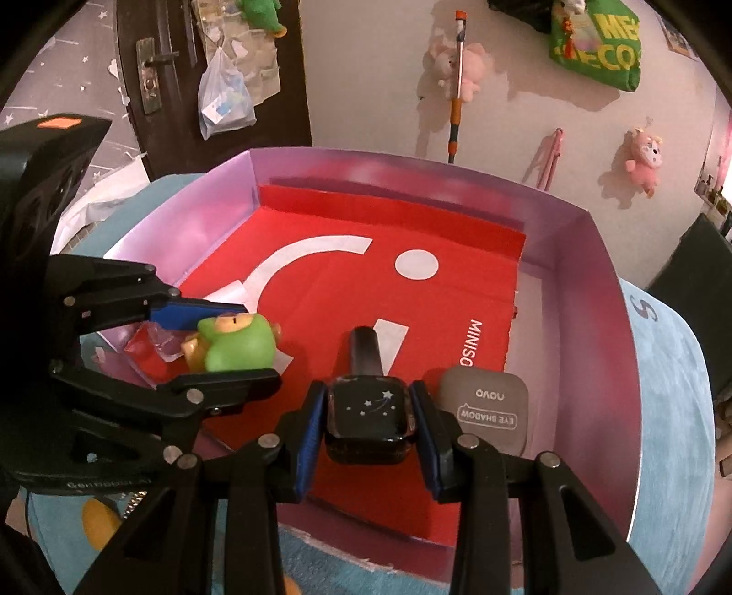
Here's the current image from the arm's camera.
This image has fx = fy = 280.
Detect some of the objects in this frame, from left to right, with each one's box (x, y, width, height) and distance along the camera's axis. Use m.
1. pink box: [105, 148, 536, 432], 0.142 m
2. gray eye shadow case: [436, 366, 92, 90], 0.117 m

